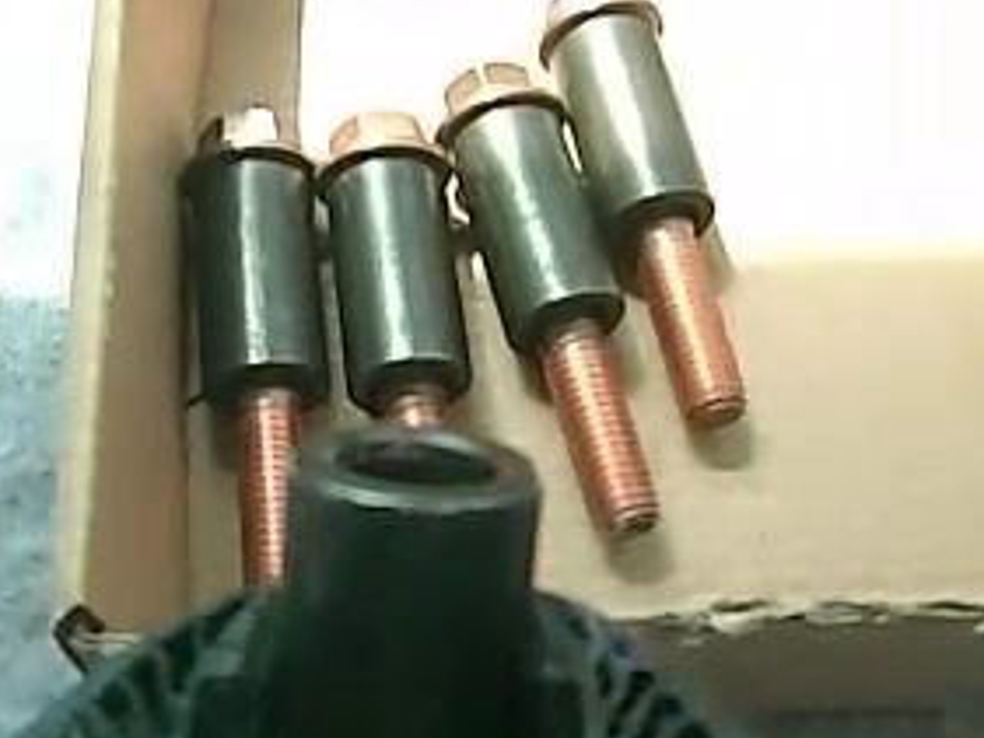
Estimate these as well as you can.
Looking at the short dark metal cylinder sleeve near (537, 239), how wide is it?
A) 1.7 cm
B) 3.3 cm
A

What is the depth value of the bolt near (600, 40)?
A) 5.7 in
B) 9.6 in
B

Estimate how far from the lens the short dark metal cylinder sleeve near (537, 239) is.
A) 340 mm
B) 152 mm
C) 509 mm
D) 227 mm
D

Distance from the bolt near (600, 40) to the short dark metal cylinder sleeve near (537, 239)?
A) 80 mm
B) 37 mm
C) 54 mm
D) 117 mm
B

